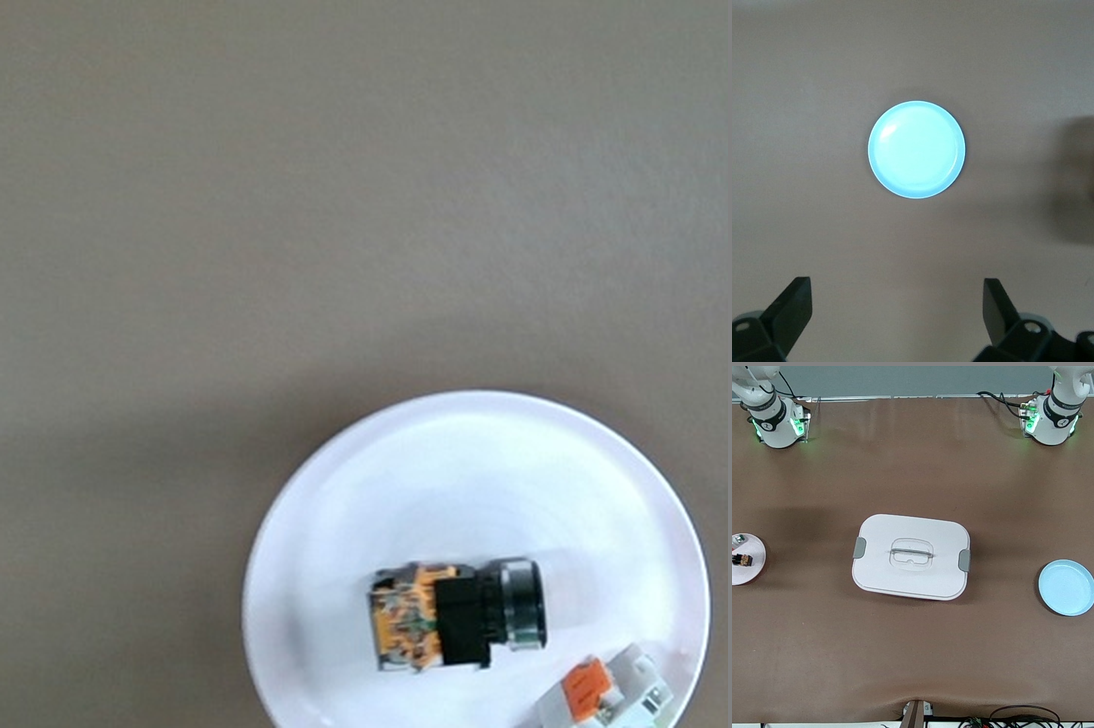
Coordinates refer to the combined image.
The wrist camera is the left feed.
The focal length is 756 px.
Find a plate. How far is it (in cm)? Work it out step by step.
Position in the image: (407, 489)
Endpoints: (242, 611), (709, 611)
Size in the image = 709 - 242 = 467 px
Physical size ≈ 18.8 cm
Distance from the camera = focal length × physical size / size in the image = 756 × 18.8 / 467 = 30.4 cm
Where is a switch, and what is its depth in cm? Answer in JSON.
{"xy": [454, 614], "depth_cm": 28.8}
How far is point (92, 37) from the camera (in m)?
0.274
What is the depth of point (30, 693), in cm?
32.1
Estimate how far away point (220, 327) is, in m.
0.295
